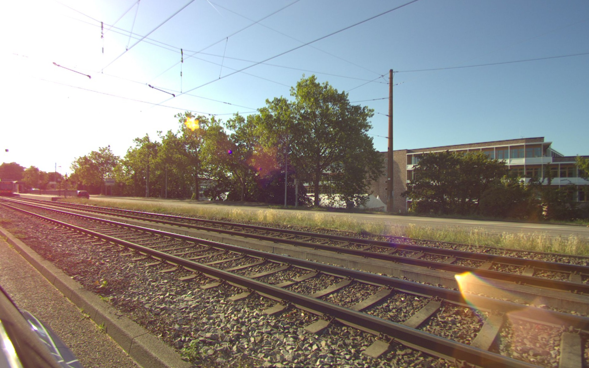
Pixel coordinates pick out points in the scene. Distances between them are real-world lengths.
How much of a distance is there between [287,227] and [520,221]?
15978 mm

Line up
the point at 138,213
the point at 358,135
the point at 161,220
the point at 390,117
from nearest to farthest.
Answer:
the point at 161,220 → the point at 138,213 → the point at 390,117 → the point at 358,135

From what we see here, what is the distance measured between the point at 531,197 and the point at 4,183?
3392 inches

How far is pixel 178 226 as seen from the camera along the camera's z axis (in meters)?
12.0

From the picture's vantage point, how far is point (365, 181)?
36.2 meters

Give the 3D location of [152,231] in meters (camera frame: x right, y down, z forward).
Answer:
(-4.40, 1.50, 9.79)

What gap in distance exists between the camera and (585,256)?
6.31 meters

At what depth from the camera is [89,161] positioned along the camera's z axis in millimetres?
79747

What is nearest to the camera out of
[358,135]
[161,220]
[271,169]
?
[161,220]

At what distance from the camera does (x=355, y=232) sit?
9879 millimetres

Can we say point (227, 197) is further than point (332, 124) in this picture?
Yes

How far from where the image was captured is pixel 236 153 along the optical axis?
37.2m

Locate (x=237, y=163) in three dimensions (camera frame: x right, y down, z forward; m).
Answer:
(-7.21, -2.58, 42.50)

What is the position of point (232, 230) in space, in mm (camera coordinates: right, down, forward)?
(-2215, 1766, 11757)

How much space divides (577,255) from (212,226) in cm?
1117

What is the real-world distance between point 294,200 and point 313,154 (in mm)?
9111

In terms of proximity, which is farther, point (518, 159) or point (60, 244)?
point (518, 159)

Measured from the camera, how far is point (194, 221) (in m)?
14.1

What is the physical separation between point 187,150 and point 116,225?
3687cm

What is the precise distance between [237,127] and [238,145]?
3860 millimetres

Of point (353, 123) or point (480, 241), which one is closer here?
point (480, 241)

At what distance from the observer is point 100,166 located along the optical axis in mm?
76991

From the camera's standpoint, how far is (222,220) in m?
14.7
